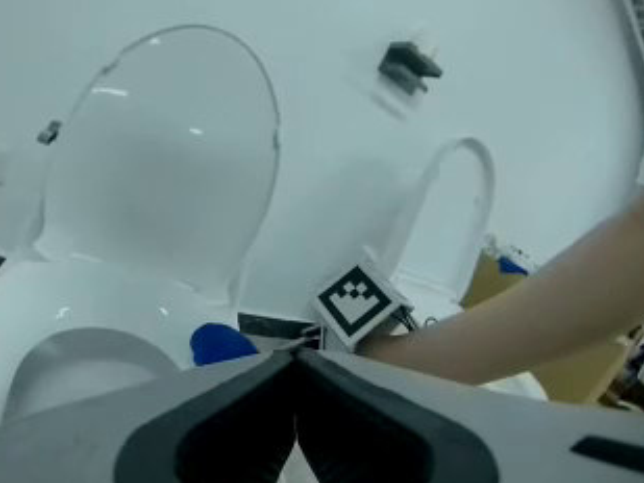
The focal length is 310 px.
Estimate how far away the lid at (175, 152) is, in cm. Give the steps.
Real size ≈ 34.6 cm
Endpoints: (64, 127), (275, 175)
Apparent size = √((275 − 64)² + (175 − 127)²) = 216 px
Depth = focal length × real size ÷ apparent size = 310 × 34.6 ÷ 216 = 49.7 cm
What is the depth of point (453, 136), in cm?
109.5
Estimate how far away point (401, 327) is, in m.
0.299
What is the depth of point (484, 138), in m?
1.160
